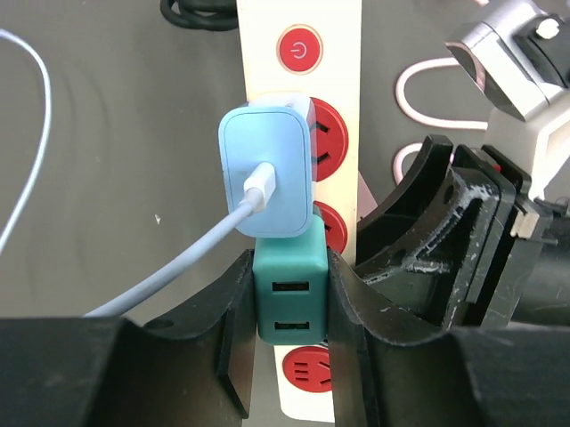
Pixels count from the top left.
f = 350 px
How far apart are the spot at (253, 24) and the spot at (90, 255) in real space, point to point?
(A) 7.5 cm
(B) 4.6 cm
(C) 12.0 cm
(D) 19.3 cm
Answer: (D)
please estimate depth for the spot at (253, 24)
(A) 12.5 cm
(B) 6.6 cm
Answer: (A)
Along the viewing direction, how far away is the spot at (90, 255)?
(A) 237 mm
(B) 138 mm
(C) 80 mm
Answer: (A)
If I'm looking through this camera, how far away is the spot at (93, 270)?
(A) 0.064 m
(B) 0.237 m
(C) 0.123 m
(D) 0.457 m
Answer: (B)
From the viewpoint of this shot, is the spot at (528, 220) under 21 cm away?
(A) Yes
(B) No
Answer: (A)
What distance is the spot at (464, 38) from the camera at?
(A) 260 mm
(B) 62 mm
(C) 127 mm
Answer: (C)
